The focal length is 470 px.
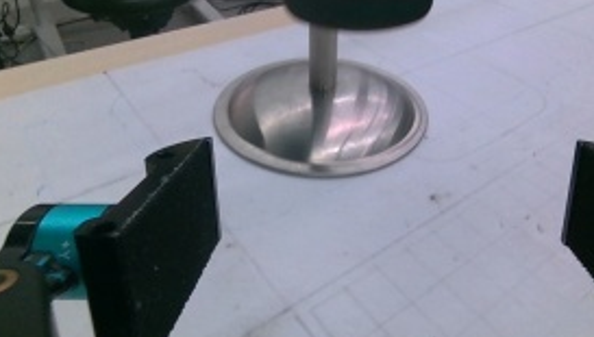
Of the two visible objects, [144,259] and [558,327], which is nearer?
[144,259]

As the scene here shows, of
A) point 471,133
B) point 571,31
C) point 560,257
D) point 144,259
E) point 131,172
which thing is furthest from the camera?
point 571,31

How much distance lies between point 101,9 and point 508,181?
1051 mm

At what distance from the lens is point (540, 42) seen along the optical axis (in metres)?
0.429

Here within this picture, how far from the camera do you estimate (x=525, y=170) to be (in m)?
0.283

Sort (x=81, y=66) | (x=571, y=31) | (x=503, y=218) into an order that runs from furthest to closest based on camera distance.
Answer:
1. (x=571, y=31)
2. (x=81, y=66)
3. (x=503, y=218)

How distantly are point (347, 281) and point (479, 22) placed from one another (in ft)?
1.165

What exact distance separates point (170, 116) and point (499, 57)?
0.284 m

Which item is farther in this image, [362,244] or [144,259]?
[362,244]

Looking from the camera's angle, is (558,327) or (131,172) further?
(131,172)

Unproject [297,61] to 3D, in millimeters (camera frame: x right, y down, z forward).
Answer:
(1, -84, 372)

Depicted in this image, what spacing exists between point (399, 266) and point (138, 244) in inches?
6.85

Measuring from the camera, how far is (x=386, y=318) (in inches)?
8.20

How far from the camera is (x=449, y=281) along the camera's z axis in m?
0.222

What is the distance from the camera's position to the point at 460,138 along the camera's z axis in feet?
1.016

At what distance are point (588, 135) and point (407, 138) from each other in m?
0.132

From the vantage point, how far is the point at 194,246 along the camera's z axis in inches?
3.78

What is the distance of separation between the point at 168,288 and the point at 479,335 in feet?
0.528

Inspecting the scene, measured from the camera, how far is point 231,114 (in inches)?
12.66

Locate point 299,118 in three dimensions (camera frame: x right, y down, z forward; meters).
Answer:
(0.002, -0.033, 0.312)

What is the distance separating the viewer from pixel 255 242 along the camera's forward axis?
0.797 ft

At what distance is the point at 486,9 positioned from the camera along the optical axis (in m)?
0.492

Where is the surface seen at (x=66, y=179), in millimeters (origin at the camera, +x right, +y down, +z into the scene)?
(-129, 6, 281)
